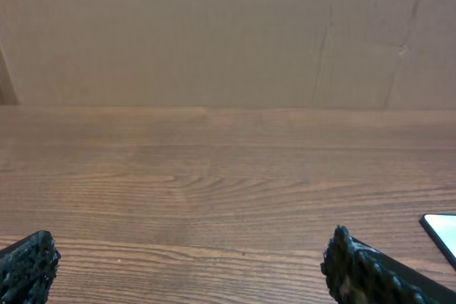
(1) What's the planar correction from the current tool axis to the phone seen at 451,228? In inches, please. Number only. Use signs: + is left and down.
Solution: [-10.8, 5.5]
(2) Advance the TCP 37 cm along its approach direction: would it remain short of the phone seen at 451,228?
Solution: No.
